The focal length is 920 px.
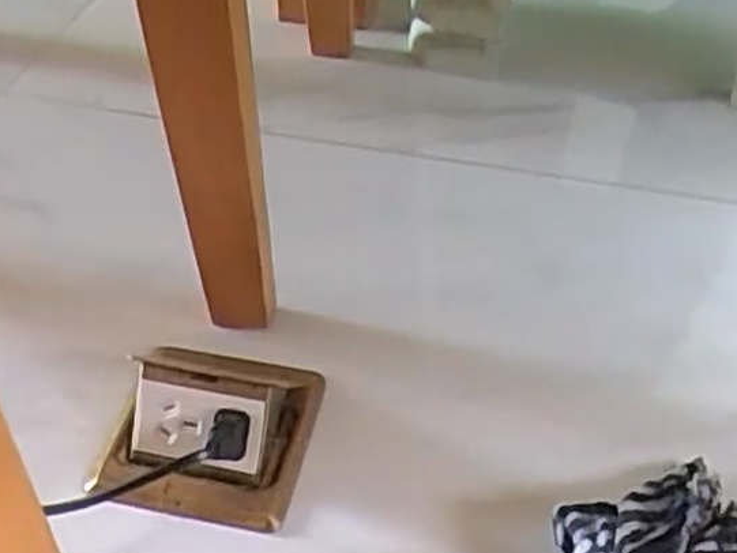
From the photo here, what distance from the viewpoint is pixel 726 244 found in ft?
2.14

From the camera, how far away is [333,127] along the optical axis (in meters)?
0.77

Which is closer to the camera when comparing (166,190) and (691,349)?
(691,349)

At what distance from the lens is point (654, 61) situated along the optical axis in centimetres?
80.2

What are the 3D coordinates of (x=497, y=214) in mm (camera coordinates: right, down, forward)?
(96, -46, 688)

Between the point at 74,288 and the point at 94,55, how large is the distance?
0.28 metres

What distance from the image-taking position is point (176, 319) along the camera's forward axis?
59.0 cm

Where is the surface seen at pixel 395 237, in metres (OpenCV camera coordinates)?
(0.020, -0.028, 0.663)

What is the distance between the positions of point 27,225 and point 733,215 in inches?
20.44

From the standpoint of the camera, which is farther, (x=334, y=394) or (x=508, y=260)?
(x=508, y=260)

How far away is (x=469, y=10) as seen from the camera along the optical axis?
31.83 inches

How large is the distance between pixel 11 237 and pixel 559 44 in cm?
48.1

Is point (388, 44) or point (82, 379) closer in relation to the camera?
point (82, 379)

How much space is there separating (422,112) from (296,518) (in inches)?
15.99

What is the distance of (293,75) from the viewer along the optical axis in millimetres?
837

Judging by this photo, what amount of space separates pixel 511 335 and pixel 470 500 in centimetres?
12.6

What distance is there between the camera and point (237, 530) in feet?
1.62

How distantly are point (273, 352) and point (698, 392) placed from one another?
0.854 feet

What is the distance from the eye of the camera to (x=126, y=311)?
600 millimetres

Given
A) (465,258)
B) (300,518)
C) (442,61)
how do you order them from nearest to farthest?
(300,518) < (465,258) < (442,61)

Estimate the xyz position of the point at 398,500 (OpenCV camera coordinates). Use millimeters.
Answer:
(17, 125, 514)

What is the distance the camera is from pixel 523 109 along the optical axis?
79.6 cm

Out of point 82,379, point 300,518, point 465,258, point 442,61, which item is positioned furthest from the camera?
point 442,61
